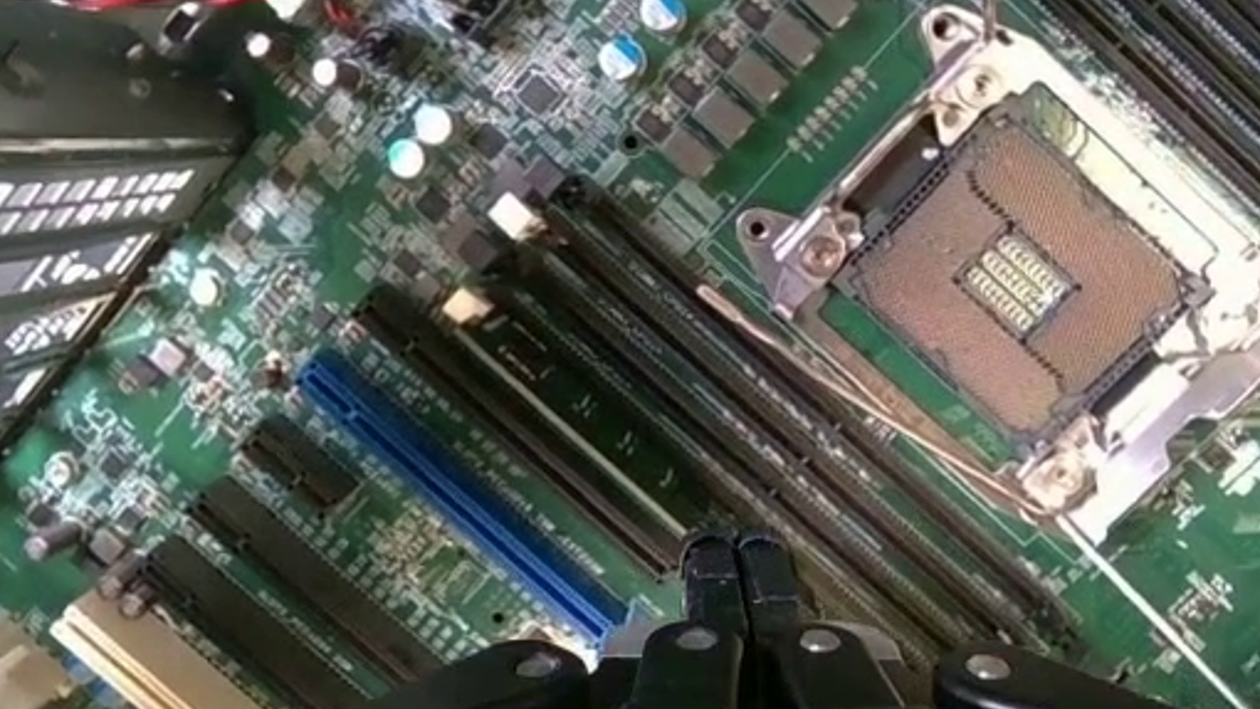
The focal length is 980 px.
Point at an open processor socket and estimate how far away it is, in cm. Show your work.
Location: (1021, 277)
Edges: (937, 372), (1155, 133)
Span in pixels = sqrt((1155 - 937)**2 + (372 - 133)**2) = 323 px
Physical span ~ 6.6 cm
Distance from the camera = focal length * physical span / span in pixels = 980 * 6.6 / 323 = 20.0 cm
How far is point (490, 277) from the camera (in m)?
0.21
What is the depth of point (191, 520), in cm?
22.8
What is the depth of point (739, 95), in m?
0.20
